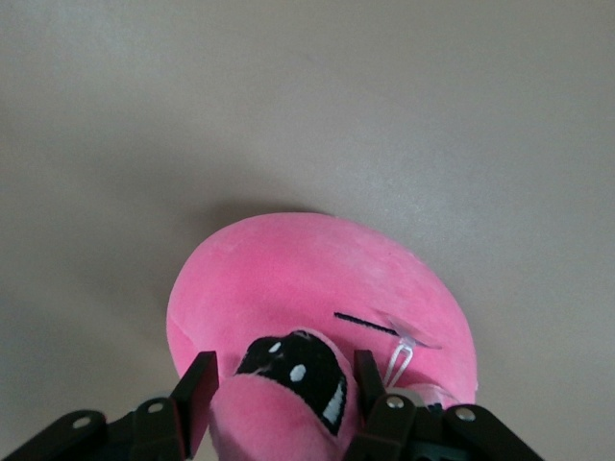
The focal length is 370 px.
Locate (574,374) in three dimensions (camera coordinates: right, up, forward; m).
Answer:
(0.208, -0.112, 0.289)

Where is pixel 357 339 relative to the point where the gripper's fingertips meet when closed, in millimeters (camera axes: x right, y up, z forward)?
(33, 11, 5)

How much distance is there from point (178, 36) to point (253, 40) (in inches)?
2.16

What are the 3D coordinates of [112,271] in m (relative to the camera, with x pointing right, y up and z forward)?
(-0.154, -0.031, 0.289)

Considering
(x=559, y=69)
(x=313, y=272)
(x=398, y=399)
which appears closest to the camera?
(x=398, y=399)

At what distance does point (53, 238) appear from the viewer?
28.7 centimetres

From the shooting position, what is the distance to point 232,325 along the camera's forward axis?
0.17 m

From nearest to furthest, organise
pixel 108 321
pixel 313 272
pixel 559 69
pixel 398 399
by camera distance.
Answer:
pixel 398 399 → pixel 313 272 → pixel 559 69 → pixel 108 321

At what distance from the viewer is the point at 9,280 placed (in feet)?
0.96

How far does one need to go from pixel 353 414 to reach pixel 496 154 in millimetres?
230

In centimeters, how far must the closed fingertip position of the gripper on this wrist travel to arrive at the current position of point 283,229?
7.1

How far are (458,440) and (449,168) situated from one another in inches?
8.38

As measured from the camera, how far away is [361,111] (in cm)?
27.0

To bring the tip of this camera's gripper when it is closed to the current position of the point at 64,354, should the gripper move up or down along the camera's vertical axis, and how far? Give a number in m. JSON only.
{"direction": "down", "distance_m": 0.040}

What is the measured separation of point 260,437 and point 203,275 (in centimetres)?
10.8

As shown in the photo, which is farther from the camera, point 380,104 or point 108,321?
point 108,321

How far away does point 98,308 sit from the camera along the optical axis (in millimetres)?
293

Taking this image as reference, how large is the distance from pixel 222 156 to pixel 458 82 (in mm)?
180

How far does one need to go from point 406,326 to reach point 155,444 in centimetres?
12.8

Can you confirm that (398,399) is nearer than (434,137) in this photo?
Yes

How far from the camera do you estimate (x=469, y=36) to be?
262mm

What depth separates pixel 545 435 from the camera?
296mm

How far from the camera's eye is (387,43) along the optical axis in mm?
264

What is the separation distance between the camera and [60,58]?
0.891 feet

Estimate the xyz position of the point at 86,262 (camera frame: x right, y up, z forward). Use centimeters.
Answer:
(-17.4, -2.4, 28.9)

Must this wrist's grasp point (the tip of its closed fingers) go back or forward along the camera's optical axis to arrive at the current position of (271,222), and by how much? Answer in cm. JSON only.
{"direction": "forward", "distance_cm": 4.3}

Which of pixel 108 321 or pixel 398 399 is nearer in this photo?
pixel 398 399
